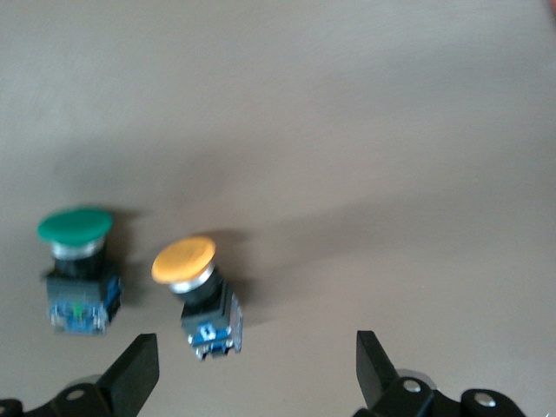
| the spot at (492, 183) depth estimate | 22.5 cm |
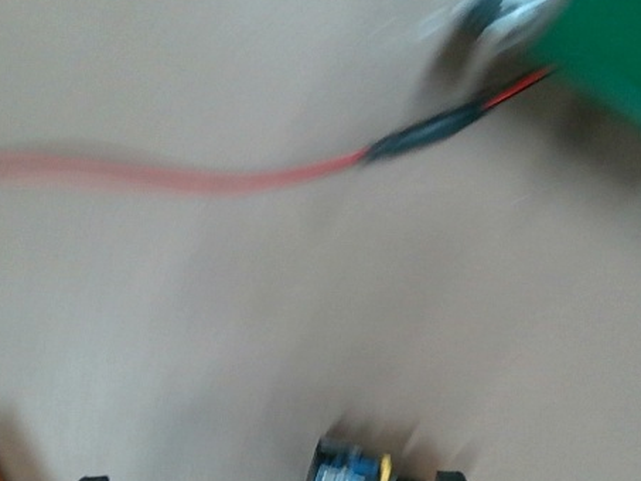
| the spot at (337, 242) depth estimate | 26.8 cm |
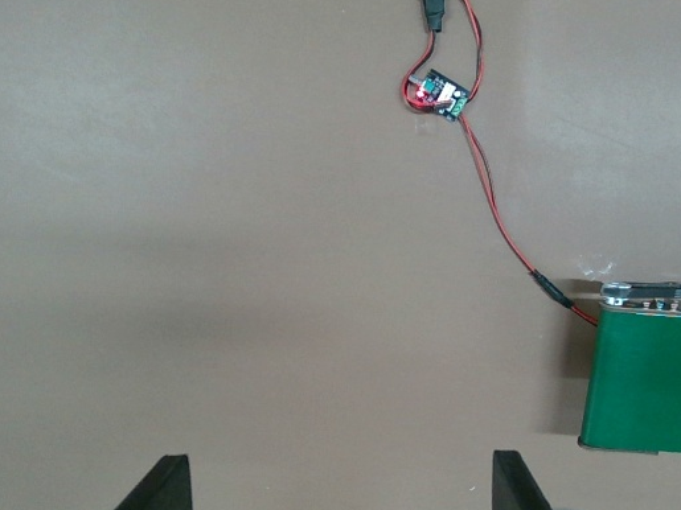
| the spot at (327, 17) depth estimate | 53.8 cm |
